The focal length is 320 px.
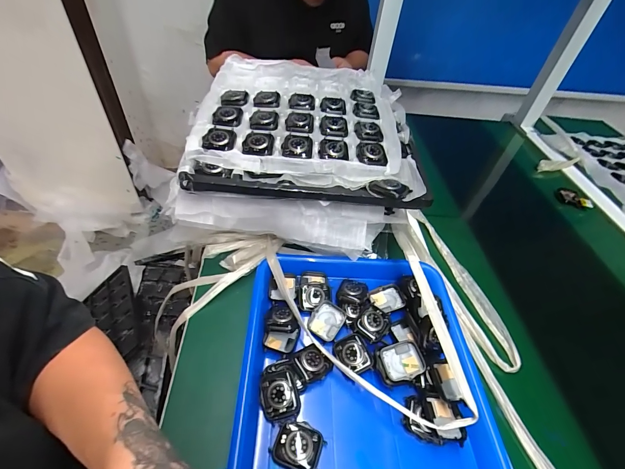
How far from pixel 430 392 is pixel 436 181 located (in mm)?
875

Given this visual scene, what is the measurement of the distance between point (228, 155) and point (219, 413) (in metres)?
0.300

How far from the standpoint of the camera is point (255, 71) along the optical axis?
544 mm

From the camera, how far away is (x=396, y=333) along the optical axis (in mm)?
387

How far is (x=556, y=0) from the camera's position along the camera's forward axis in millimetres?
1210

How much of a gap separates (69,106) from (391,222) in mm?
1255

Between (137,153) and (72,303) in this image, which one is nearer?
(72,303)

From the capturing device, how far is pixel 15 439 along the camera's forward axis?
0.237 metres

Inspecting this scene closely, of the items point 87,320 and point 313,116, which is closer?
point 87,320

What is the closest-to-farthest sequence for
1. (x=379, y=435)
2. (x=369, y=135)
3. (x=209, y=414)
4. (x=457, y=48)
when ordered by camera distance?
1. (x=379, y=435)
2. (x=209, y=414)
3. (x=369, y=135)
4. (x=457, y=48)

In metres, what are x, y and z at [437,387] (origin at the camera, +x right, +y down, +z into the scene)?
(0.130, 0.159, 0.328)

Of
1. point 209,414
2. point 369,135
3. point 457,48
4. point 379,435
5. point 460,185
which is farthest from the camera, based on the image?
point 457,48

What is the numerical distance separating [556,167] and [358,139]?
21.49 inches

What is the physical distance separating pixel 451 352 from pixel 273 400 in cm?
18.4

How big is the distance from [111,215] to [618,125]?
89.44 inches

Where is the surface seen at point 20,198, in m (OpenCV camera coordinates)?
(-1.171, -0.146, 1.262)

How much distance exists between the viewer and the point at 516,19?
1.240m

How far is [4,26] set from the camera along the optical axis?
0.945 metres

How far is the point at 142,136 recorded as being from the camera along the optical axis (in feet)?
4.351

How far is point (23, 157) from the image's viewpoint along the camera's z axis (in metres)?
1.157

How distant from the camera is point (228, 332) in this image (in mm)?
400

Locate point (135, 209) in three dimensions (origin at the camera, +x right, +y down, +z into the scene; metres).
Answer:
(-0.780, -0.109, 1.388)

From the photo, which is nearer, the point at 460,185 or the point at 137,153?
the point at 460,185
